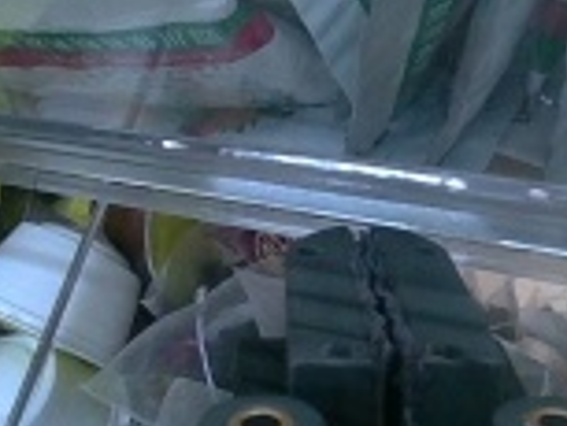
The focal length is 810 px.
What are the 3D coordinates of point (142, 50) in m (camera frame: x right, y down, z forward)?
(-0.021, -0.024, 0.121)

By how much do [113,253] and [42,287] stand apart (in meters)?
0.021

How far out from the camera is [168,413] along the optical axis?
0.166 metres

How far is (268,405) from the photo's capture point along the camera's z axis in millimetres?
74

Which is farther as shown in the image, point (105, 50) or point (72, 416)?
point (72, 416)

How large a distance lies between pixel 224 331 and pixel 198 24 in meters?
0.109

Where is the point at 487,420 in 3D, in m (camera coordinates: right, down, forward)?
(0.020, 0.020, 0.077)

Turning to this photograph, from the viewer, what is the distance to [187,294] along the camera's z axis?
215 mm

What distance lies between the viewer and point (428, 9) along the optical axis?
10.6 centimetres

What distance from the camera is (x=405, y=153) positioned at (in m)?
0.145

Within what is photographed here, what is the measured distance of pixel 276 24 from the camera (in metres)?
0.116

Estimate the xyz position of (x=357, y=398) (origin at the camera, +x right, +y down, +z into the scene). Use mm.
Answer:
(7, 18, 79)

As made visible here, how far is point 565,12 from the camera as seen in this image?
0.125 metres

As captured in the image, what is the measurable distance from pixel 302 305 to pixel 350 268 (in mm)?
12

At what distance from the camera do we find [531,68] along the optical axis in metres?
0.138

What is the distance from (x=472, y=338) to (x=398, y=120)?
2.61 inches

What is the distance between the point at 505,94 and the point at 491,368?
2.95 inches

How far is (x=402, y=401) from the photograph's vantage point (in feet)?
0.260
